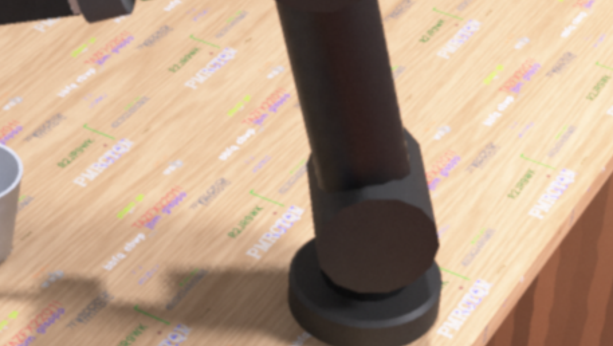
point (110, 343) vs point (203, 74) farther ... point (203, 74)
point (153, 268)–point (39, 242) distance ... 0.3 ft
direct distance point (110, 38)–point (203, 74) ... 0.4 ft
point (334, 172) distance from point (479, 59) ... 1.5 ft
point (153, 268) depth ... 5.0 ft
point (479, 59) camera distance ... 5.9 ft
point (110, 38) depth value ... 5.9 ft
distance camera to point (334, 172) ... 4.5 ft
